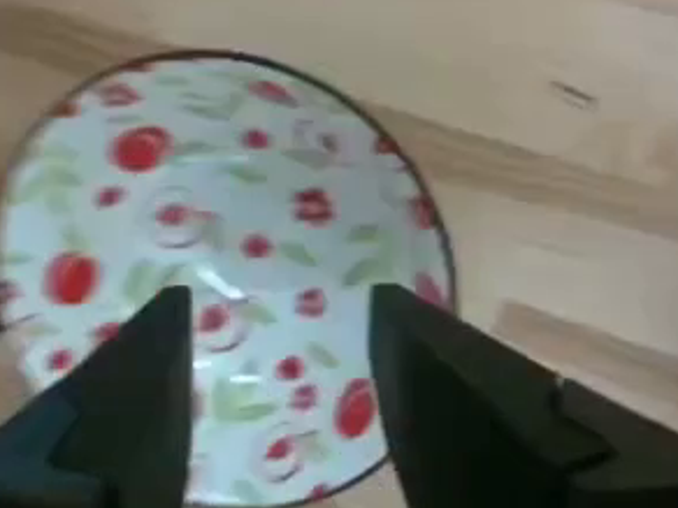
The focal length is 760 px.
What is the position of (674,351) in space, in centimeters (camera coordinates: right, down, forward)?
(9.4, 2.7, 23.2)

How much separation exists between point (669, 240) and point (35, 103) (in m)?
0.199

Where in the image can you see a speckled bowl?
(219, 270)

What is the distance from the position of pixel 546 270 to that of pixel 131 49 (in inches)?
5.65

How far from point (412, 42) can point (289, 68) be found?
3.7 centimetres

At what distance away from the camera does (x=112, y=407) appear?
0.222ft

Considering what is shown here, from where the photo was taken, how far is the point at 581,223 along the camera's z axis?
226 millimetres

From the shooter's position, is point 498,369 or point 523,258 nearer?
point 498,369

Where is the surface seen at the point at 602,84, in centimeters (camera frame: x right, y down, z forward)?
(7.1, -4.7, 21.5)

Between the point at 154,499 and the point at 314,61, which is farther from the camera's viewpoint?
the point at 314,61

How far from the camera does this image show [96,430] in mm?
64

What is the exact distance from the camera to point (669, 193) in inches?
8.68

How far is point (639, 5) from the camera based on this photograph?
0.684 ft

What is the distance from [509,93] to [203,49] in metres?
0.091

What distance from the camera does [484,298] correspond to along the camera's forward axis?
0.773 feet

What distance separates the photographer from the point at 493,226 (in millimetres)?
230

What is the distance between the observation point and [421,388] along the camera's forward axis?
9.4 centimetres

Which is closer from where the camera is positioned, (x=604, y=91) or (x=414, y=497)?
(x=414, y=497)
